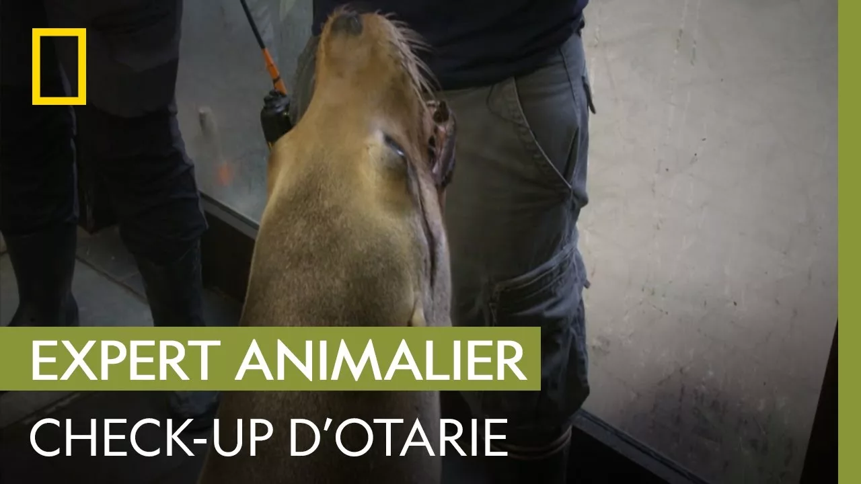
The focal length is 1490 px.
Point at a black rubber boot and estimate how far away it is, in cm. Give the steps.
Pixel: (180, 311)
Edge pixels: (171, 264), (197, 429)
Size in the image = sqrt((197 - 171)^2 + (429 - 264)^2) = 167 px
Actual size ≈ 32.6 cm
Depth = focal length * actual size / size in the image = 1490 * 32.6 / 167 = 290.9 cm
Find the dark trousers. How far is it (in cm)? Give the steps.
Pixel: (518, 230)
Edge pixels: (429, 14), (539, 478)
Size in the image = sqrt((539 - 429)^2 + (478 - 14)^2) = 477 px
Actual size ≈ 69.1 cm
Depth = focal length * actual size / size in the image = 1490 * 69.1 / 477 = 215.8 cm
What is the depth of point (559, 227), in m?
2.183
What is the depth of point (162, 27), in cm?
237.9
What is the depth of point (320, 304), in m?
1.685
